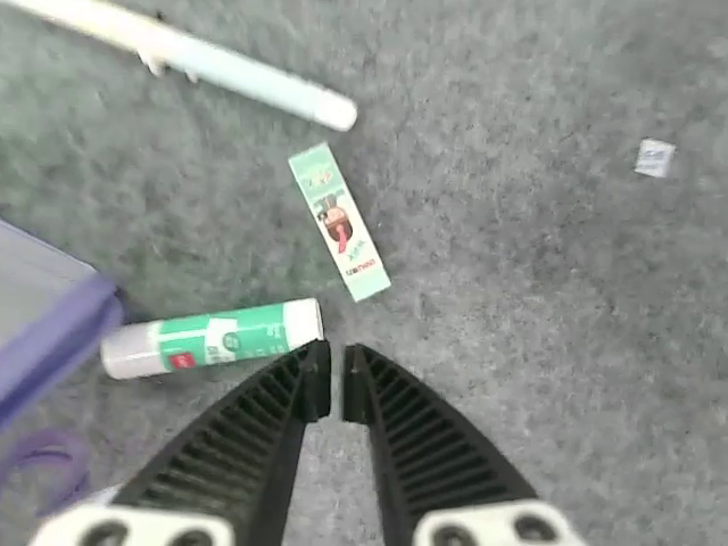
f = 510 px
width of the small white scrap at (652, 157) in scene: 15 millimetres.
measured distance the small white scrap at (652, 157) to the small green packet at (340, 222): 133 millimetres.
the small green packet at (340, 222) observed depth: 197 millimetres.
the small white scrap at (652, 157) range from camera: 214 millimetres.
